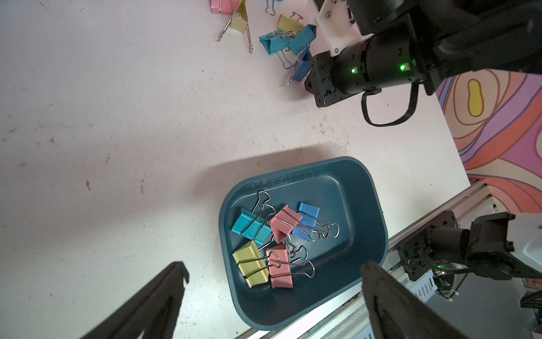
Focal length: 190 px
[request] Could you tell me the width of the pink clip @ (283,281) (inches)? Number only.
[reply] 1.3
